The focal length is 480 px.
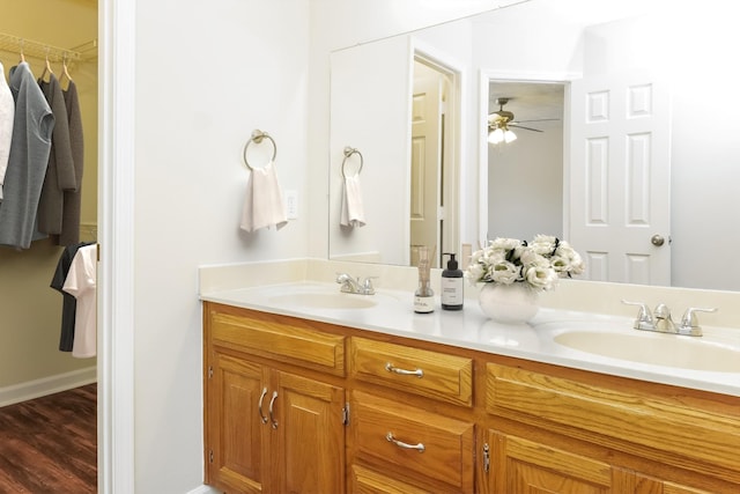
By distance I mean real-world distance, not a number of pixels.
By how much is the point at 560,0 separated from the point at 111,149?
1555 mm

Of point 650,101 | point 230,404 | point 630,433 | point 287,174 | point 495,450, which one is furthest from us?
point 287,174

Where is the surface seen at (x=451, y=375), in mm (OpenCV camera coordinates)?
(203, 320, 1202)

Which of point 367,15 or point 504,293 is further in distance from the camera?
point 367,15

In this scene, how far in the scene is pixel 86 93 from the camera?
124 inches

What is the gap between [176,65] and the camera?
1717mm

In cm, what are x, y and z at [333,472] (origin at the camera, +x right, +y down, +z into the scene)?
(-11, 68, 145)

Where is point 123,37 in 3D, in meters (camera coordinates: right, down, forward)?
(-0.80, -0.68, 1.56)

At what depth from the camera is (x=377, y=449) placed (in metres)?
1.35

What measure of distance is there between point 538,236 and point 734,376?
679 millimetres

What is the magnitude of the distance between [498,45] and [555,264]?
85cm

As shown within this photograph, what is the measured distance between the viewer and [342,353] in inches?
56.2

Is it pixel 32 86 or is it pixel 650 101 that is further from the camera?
pixel 32 86

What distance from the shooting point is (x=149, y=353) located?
5.52 ft

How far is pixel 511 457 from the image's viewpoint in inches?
44.2

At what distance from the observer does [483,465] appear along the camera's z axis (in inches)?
45.9

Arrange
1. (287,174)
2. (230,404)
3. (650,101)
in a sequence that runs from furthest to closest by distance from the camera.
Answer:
(287,174)
(230,404)
(650,101)

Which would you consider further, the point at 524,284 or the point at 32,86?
the point at 32,86

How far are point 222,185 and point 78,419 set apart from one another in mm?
1736

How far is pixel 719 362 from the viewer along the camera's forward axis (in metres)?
1.16

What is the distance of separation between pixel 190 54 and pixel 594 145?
4.73 feet

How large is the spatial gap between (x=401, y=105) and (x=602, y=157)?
82 cm

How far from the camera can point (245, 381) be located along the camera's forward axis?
169 centimetres
